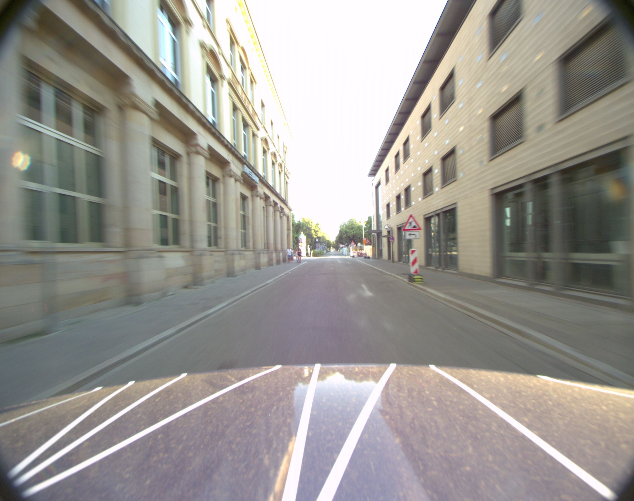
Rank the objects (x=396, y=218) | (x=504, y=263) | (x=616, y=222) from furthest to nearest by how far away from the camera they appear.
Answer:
(x=396, y=218) > (x=504, y=263) > (x=616, y=222)

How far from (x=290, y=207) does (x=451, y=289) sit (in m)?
24.6

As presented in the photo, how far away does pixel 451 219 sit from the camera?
11.6 meters

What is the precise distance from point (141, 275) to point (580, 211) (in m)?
16.9

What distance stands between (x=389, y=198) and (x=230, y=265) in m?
16.9

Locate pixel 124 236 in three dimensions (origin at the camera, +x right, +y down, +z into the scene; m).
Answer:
(-5.52, -0.47, 6.35)

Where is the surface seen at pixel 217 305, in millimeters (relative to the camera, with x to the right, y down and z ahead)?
(-3126, 1628, 6923)

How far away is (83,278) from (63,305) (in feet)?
2.26

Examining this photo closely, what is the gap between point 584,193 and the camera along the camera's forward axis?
6622 mm

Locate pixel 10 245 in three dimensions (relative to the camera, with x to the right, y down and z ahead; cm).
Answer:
(-536, -14, 388)

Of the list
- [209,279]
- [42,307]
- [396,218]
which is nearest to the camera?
[42,307]

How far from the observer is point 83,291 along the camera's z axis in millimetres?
5202

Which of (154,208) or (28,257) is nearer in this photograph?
(28,257)

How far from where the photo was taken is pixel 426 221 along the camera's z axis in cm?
1394

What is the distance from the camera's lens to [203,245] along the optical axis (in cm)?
957

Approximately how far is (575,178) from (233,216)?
521 inches

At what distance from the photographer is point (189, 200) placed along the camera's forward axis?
967cm

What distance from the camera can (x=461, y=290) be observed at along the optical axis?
791 cm

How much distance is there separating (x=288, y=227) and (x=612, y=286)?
28.0m

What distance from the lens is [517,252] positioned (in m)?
11.9

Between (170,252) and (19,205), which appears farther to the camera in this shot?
(170,252)

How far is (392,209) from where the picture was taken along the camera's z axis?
69.5 ft

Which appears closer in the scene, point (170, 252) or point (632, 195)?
point (632, 195)
